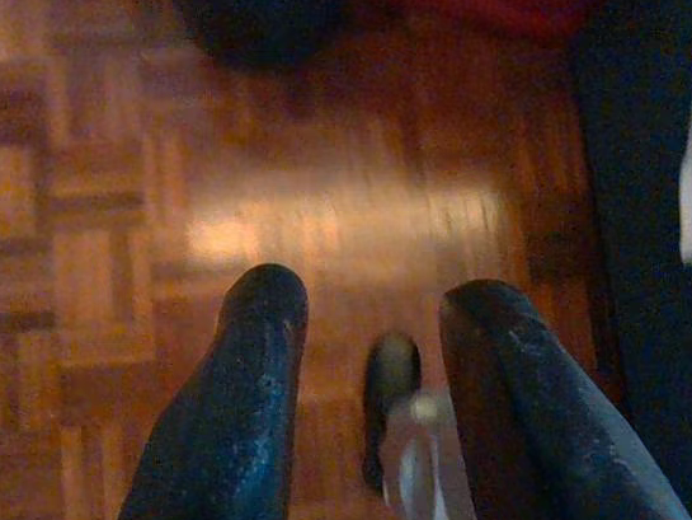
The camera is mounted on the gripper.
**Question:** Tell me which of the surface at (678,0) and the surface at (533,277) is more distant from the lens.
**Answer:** The surface at (533,277), it's more distant.

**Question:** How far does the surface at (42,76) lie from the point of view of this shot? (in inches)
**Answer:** Roughly 27.5 inches from the viewpoint.

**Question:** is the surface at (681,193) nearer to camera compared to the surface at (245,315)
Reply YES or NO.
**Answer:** NO

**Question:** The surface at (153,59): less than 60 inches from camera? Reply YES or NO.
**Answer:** YES

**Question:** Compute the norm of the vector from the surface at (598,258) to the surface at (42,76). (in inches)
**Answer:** I get 30.9 inches.

